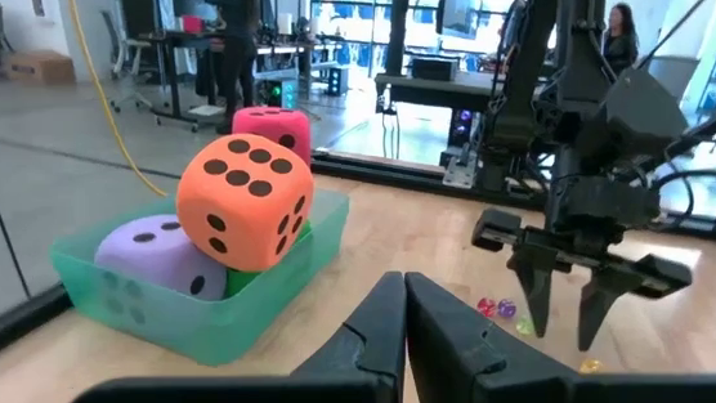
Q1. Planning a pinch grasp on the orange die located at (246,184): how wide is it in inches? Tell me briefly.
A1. Just about 3.7 inches.

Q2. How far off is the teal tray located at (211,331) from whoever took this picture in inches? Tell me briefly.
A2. Maybe 11.9 inches.

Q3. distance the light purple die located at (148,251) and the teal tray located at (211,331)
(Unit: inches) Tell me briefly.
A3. I get 3.4 inches.

